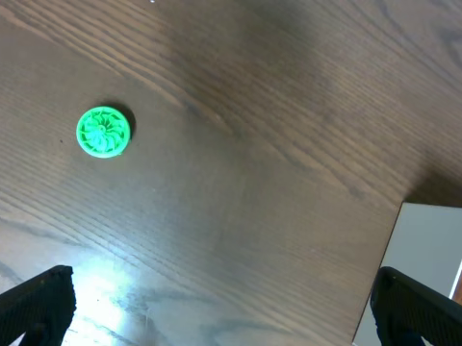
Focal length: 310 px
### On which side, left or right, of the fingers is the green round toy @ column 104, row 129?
left

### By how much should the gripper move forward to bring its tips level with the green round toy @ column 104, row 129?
about 0.231 m

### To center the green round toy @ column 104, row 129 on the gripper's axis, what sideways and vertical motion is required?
left by 0.115 m, down by 0.026 m

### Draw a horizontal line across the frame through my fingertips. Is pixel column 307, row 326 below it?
yes

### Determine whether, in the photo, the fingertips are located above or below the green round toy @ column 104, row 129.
below

